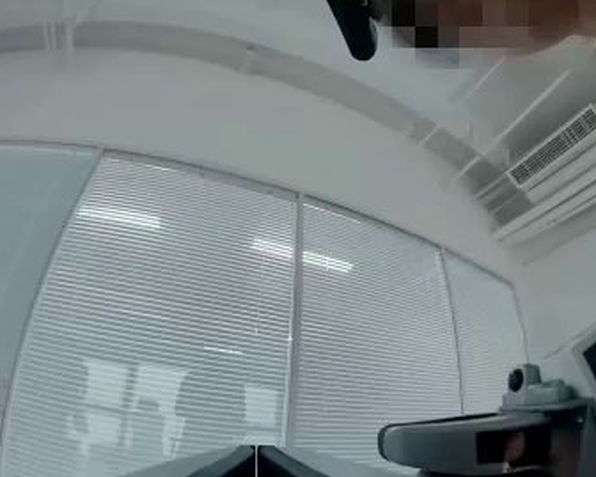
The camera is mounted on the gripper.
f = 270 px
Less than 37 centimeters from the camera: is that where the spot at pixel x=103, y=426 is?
No
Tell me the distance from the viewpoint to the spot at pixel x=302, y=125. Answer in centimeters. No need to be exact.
About 198 centimeters
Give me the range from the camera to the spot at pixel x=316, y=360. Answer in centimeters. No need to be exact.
About 108 centimeters
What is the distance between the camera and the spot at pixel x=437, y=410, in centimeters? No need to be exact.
About 121 centimeters
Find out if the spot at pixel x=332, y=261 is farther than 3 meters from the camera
No
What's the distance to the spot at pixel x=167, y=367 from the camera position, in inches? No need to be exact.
About 32 inches
